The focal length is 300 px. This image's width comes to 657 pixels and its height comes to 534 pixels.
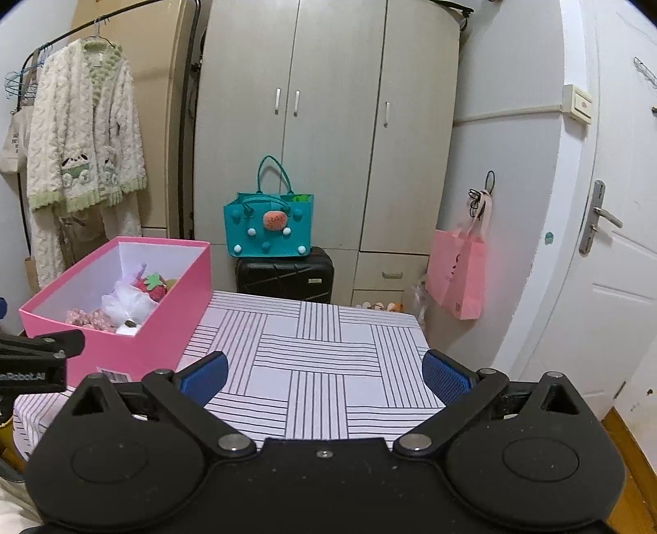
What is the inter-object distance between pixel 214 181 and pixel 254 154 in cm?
18.7

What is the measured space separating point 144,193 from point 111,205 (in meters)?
0.247

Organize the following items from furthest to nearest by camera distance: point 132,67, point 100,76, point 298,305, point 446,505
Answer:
point 132,67 → point 100,76 → point 298,305 → point 446,505

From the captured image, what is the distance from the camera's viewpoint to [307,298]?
43.99 inches

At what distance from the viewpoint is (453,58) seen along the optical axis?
955 mm

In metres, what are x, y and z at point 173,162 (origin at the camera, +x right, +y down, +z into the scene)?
(-0.671, -0.549, 1.171)

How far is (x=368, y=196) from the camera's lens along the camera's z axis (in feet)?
3.952

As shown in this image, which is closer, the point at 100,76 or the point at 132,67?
the point at 100,76

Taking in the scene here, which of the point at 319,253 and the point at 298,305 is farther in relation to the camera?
the point at 319,253

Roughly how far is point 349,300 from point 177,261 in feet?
3.249

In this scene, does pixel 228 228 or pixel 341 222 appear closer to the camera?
pixel 228 228

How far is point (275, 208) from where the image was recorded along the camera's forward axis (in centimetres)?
98.7

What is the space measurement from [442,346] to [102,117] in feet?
5.321

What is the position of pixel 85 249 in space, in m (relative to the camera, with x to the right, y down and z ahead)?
(-1.204, -0.183, 1.199)

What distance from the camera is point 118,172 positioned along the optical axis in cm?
95.0

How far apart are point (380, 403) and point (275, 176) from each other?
3.205ft

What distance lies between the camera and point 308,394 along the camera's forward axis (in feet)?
1.208

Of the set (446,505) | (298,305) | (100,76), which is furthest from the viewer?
(100,76)

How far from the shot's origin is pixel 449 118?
108.2 centimetres

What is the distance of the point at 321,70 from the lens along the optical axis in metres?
0.954

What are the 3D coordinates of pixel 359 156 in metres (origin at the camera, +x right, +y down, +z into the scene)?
(0.140, -0.506, 1.127)

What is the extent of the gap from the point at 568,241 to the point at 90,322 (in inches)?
42.43

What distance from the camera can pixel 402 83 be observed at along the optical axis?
3.285ft
